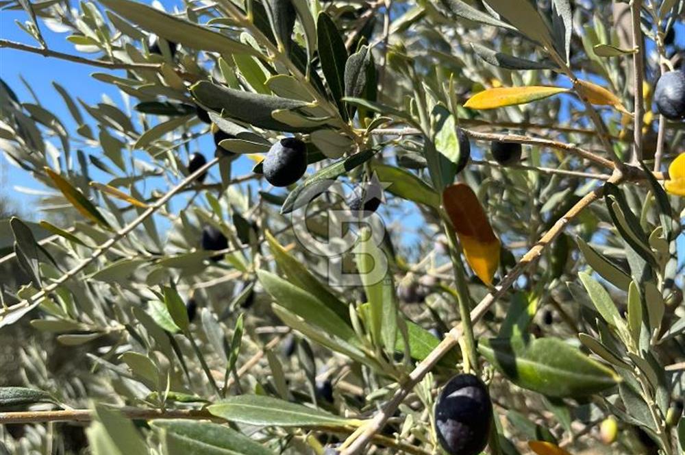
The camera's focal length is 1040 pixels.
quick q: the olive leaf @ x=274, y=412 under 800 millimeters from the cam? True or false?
True
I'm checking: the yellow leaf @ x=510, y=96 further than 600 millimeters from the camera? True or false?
False
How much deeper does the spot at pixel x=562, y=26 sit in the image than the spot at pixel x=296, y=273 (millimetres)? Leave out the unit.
76
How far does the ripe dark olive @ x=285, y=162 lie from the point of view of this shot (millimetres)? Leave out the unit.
425
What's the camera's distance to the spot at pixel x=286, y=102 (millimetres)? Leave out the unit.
395
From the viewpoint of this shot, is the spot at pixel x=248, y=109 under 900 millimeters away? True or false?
True
